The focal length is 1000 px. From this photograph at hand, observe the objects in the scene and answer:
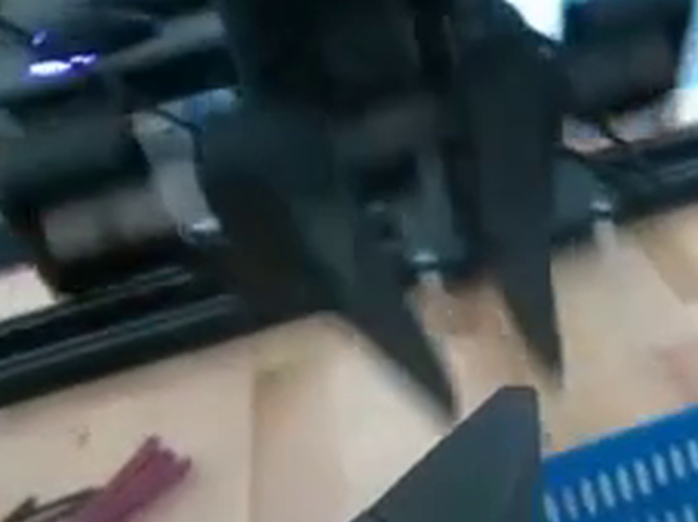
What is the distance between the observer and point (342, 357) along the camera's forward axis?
57.1 cm

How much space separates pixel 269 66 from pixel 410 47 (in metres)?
0.04

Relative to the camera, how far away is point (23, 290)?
0.77m

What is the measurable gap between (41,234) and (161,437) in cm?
31.5

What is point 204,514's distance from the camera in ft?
1.59

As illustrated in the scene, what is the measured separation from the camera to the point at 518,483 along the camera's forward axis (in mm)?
79

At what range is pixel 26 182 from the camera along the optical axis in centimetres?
24.7

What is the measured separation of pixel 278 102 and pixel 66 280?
0.07 m

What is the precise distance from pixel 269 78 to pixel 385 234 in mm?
48

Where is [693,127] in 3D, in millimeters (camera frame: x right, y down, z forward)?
(236, -93, 659)

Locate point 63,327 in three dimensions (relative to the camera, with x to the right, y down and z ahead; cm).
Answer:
(-17.2, 4.1, 66.4)

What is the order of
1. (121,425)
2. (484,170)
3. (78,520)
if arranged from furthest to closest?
(121,425) → (78,520) → (484,170)

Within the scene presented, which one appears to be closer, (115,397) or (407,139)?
(407,139)

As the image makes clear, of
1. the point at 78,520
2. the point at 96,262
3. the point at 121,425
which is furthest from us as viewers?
the point at 121,425

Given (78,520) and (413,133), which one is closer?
(413,133)

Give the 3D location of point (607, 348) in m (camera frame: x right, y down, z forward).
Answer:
(0.133, 0.045, 0.502)

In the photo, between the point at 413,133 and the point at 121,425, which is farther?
the point at 121,425

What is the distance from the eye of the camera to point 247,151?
24.1cm

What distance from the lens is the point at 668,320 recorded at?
0.51m

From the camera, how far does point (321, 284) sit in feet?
0.78

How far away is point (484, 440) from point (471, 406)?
1.361 ft

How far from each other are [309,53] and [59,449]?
38.3 cm

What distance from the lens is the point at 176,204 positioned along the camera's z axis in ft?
0.86
